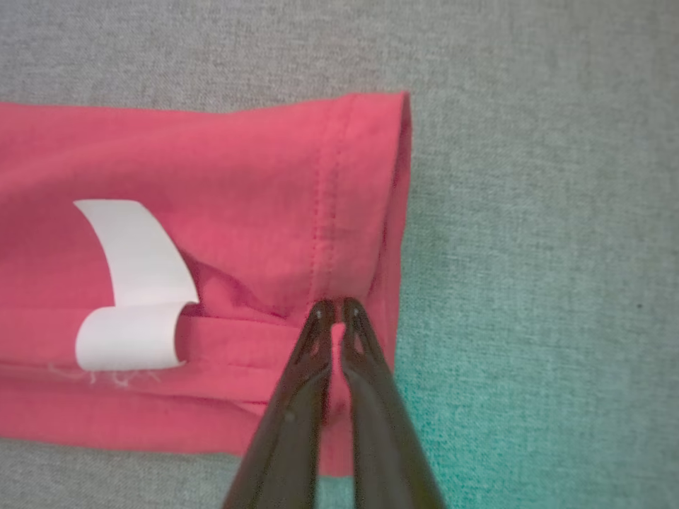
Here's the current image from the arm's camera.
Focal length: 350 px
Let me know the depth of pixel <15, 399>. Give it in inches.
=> I'd estimate 4.0 inches.
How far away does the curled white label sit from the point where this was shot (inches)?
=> Depth: 4.0 inches.
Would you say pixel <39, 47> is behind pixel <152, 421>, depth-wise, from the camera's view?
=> yes
